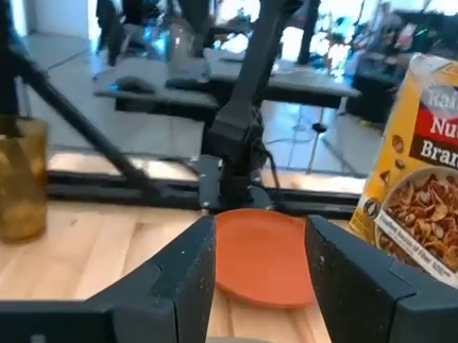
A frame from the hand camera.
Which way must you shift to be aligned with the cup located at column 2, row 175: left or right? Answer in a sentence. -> Aligning the TCP with the cup located at column 2, row 175 requires a shift to the left.
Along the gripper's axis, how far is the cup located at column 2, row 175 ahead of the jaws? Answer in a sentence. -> The approach-axis offset between the TCP and the cup located at column 2, row 175 is 11.6 inches.
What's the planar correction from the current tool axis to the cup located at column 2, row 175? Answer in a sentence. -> The in-plane displacement from the gripper axis to the cup located at column 2, row 175 amounts to 11.6 inches to the left and 4.0 inches down.
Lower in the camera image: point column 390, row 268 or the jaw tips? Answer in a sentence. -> In the camera image, point column 390, row 268 appears lower than the jaw tips.
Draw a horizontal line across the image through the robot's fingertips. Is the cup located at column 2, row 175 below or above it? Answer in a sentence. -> In the image, the cup located at column 2, row 175 is above the robot's fingertips.
